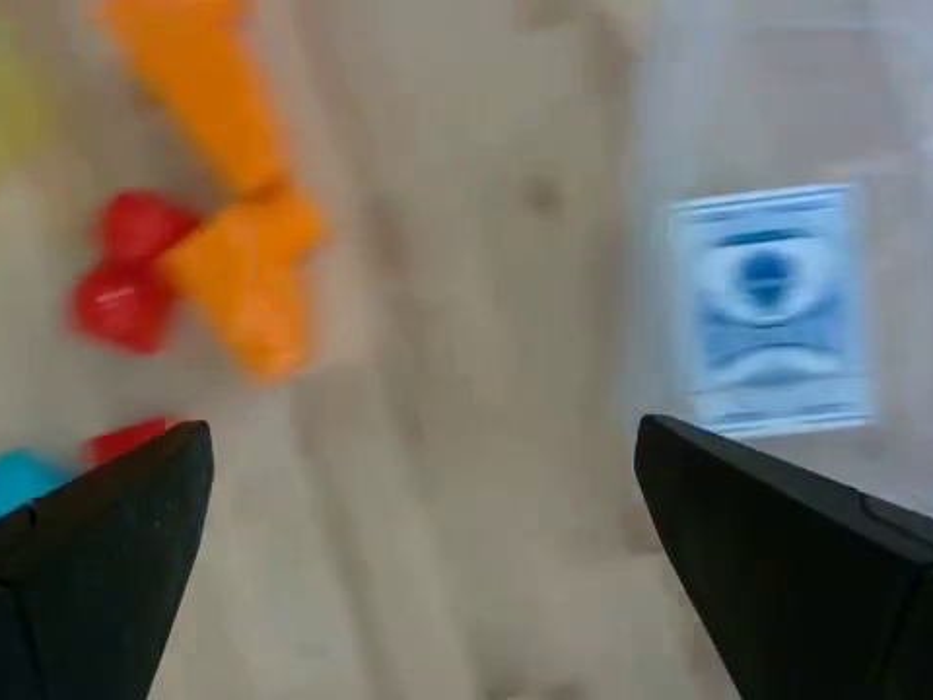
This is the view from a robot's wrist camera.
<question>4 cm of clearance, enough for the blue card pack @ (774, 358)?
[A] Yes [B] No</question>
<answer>B</answer>
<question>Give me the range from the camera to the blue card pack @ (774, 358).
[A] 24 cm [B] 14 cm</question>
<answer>A</answer>
